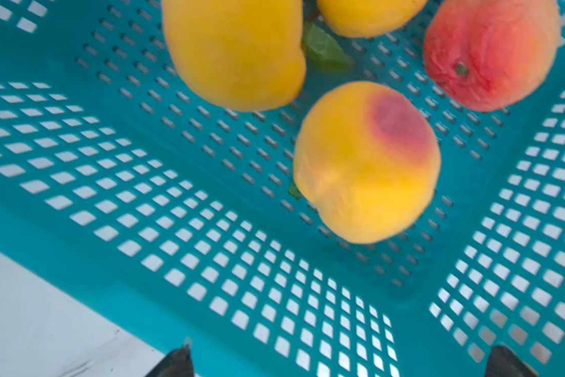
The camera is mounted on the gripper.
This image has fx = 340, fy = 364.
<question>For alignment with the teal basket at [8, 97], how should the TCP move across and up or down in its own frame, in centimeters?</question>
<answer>left: 15.9 cm / up: 4.1 cm</answer>
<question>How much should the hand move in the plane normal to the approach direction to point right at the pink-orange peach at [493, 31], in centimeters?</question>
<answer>right: 7.8 cm / up: 6.8 cm</answer>
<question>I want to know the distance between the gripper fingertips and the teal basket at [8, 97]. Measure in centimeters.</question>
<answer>around 19.3 cm</answer>
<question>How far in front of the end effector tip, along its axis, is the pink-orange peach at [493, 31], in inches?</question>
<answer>around 4.4 in</answer>
